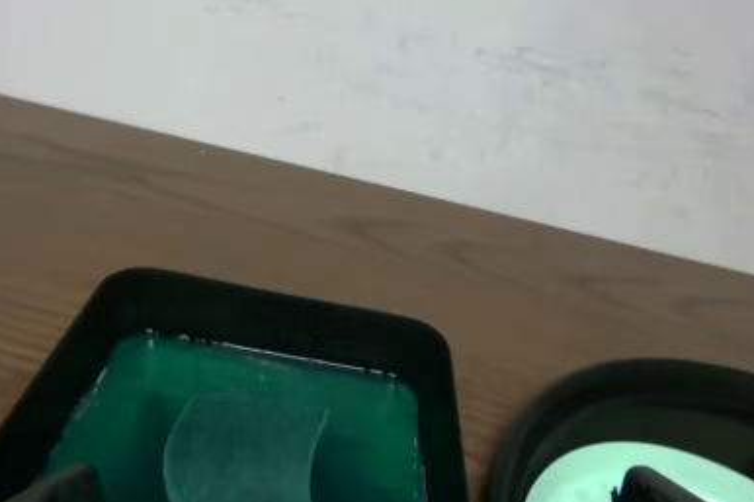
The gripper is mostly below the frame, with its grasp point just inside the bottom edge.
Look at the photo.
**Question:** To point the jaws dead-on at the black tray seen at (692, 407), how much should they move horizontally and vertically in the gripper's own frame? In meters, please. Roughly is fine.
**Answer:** 0.21 m to the right and 0.18 m down

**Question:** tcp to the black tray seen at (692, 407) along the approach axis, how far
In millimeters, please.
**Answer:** around 256 mm

